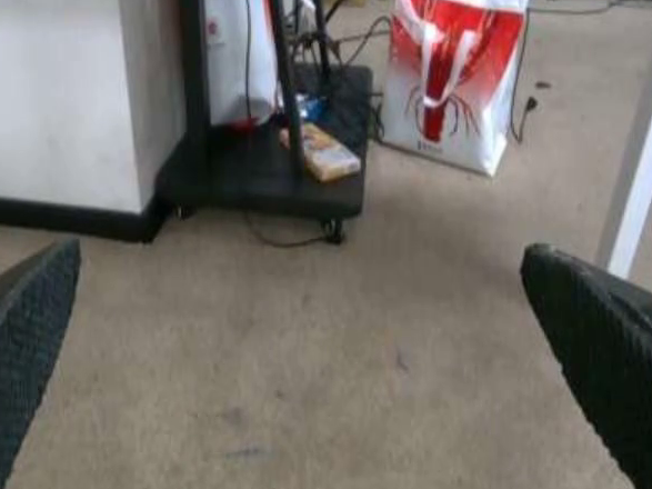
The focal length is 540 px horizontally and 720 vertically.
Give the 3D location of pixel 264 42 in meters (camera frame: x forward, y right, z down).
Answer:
(1.096, -0.130, -0.310)

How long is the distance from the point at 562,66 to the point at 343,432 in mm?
1547

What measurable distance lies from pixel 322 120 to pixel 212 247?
37.5 cm

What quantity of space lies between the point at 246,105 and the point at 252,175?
136 millimetres

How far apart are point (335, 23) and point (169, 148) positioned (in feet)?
4.233

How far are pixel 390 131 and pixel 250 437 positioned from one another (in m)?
0.798

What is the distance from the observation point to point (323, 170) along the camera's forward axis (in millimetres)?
1061

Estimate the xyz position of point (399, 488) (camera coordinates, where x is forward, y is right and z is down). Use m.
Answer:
(0.667, 0.084, 0.220)

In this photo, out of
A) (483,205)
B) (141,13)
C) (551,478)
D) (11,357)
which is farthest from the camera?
(483,205)

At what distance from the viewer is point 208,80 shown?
1067 millimetres

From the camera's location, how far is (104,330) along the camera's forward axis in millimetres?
831

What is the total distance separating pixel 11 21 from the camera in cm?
86.6

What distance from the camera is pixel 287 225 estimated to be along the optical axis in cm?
108.7

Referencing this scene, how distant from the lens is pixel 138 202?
98.8 centimetres

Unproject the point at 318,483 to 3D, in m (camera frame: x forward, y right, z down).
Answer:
(0.665, -0.013, 0.220)

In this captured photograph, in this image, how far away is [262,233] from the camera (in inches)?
41.74

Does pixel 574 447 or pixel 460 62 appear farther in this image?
pixel 460 62

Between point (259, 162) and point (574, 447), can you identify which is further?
point (259, 162)

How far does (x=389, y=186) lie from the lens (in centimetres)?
122.4

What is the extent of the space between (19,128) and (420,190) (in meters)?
0.833

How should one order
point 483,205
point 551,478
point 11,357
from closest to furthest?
point 11,357, point 551,478, point 483,205

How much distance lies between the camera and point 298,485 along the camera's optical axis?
663mm

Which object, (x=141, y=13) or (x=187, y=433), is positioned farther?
(x=141, y=13)
